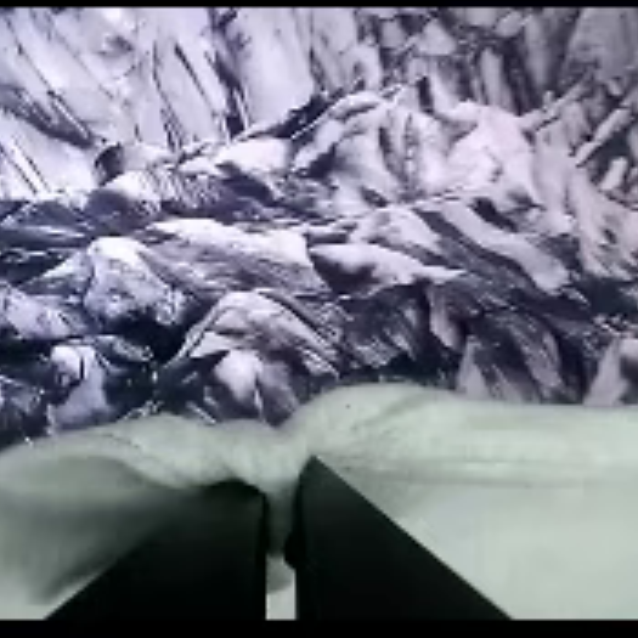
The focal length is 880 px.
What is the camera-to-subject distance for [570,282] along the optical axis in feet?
1.641

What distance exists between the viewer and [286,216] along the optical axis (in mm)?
420

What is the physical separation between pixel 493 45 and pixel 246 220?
0.622 ft

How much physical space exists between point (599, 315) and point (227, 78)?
0.249 m

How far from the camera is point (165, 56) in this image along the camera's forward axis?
40.4 cm

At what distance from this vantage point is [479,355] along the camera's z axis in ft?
1.526

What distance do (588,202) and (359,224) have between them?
0.155m

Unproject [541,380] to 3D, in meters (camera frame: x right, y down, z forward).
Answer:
(0.121, 0.034, 0.484)

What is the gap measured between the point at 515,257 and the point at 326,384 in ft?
0.457

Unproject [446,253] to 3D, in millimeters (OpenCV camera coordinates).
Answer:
(66, -34, 461)

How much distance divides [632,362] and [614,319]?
2.8 centimetres

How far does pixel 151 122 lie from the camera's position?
0.395 metres

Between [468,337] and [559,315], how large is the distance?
0.065 meters

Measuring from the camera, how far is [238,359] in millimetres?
397

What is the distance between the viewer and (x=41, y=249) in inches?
14.30

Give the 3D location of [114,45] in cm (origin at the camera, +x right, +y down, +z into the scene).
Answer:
(-9.3, -12.5, 39.4)

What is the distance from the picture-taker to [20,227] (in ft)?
1.182

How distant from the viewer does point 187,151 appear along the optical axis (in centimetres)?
40.1
